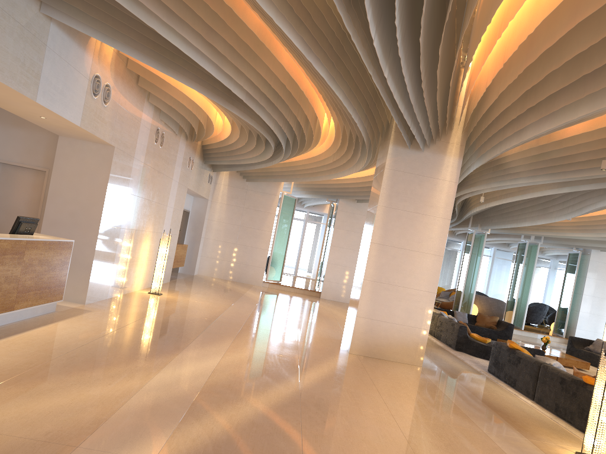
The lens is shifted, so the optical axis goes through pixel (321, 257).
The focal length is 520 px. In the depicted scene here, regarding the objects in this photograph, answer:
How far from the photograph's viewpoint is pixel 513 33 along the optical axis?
5499 millimetres

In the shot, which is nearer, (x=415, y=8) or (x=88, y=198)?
(x=415, y=8)

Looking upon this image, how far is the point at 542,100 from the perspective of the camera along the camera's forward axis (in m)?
6.16

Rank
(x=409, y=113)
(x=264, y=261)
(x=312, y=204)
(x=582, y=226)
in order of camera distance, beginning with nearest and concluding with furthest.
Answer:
(x=409, y=113), (x=582, y=226), (x=264, y=261), (x=312, y=204)

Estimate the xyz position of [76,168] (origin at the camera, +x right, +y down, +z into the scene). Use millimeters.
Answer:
(-3930, -1433, 8434)

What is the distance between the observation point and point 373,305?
28.5 ft

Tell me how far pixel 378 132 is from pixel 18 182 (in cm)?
613

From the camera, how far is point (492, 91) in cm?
683

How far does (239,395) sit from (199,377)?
603 millimetres

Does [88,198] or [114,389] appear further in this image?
[88,198]

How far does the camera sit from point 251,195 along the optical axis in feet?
60.2

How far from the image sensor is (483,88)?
6.73 m

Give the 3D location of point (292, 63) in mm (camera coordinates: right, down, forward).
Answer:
(-400, -2715, 7348)

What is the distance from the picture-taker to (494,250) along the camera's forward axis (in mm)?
26157

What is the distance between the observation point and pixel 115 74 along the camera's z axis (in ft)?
25.9

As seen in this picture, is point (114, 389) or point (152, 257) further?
point (152, 257)

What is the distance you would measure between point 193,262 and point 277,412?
1344 centimetres

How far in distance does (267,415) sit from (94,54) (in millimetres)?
5441

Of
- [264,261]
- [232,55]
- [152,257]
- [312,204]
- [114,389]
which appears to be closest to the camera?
[114,389]

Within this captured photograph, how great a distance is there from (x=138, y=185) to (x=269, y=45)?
467 cm

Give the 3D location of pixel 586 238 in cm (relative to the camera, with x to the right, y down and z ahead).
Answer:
(810, -57, 1601)

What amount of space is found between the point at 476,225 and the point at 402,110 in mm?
13509

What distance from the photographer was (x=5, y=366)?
4.73 metres
